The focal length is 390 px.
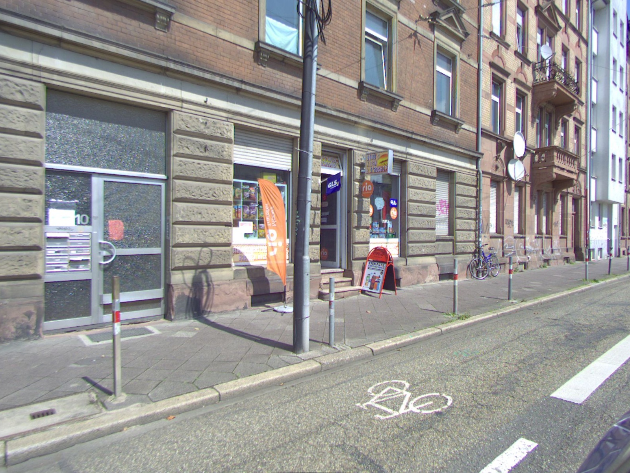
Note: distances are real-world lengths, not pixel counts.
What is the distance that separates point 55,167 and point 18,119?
2.68 feet

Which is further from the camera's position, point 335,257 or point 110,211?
point 335,257

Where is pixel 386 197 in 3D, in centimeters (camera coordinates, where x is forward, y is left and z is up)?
(1109, -201, 106)

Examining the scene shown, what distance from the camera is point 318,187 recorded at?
330 inches

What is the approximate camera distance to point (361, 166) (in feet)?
30.9

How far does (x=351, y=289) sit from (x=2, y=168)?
6.49 m

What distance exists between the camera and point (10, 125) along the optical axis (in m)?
4.94

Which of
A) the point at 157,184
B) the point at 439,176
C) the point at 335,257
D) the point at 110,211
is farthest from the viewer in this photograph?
the point at 439,176

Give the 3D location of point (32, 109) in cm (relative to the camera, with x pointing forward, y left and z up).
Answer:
(512, 373, 161)

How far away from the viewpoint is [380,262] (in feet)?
29.8

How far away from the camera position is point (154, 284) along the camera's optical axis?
21.0 ft

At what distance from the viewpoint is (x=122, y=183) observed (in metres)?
6.04

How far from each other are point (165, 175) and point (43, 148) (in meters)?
1.74

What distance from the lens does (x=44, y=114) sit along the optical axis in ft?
17.0

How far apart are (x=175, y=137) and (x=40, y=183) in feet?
6.65

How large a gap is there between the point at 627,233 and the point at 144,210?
3305cm

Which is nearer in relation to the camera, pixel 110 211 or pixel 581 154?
pixel 110 211

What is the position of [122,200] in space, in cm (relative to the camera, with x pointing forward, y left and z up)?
(604, 299, 53)

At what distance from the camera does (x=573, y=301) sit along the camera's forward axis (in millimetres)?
9175

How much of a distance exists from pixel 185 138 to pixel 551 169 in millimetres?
15198

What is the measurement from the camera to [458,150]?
12269 millimetres

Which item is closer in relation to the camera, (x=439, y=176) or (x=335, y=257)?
(x=335, y=257)

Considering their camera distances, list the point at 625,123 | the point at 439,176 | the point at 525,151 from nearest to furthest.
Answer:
1. the point at 439,176
2. the point at 525,151
3. the point at 625,123
